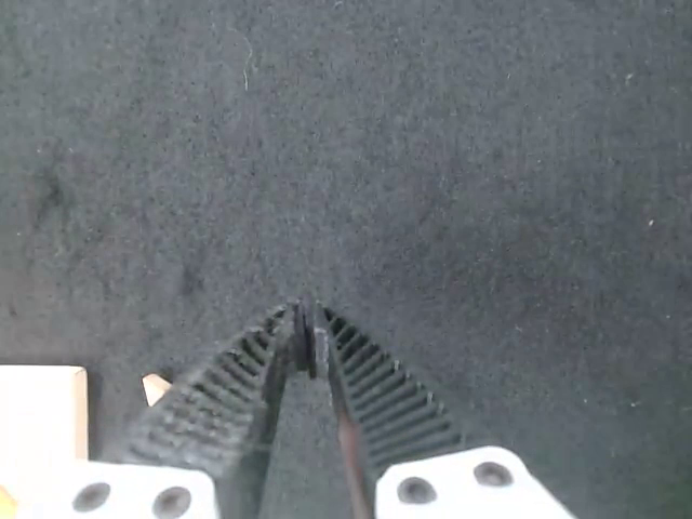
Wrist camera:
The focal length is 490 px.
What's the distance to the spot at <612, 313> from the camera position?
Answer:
16.1 centimetres
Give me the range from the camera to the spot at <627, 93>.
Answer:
16.0 centimetres
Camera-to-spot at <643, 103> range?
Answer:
16.0 centimetres
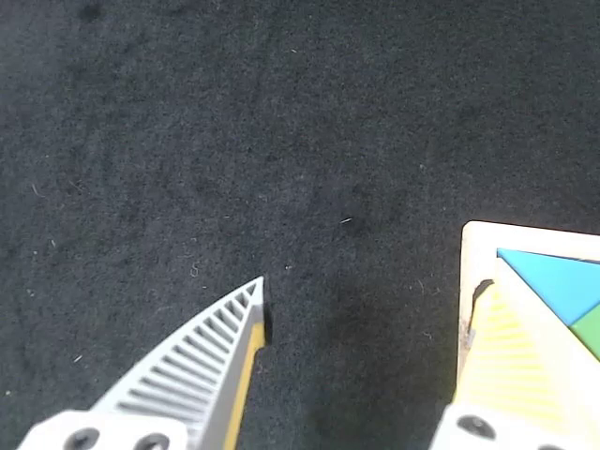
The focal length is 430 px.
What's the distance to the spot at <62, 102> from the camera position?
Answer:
20.3 centimetres
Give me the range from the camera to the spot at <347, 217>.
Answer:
17.2 centimetres
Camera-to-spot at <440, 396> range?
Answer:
14.7 centimetres
